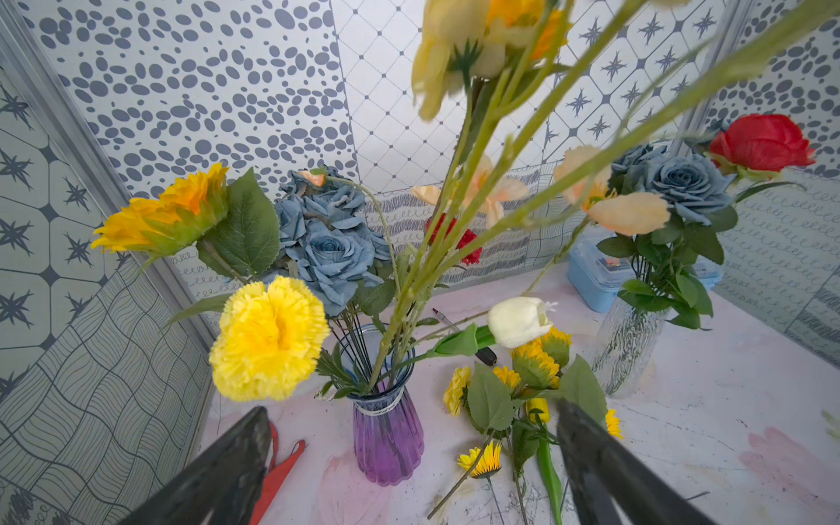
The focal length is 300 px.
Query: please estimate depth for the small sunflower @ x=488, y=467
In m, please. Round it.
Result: 0.41
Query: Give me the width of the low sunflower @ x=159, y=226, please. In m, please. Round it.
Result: 0.04
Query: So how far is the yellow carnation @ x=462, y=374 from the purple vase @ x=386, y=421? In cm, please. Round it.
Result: 17
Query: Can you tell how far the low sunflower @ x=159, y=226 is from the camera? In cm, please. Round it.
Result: 20
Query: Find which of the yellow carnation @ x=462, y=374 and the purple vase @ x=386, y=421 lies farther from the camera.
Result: yellow carnation
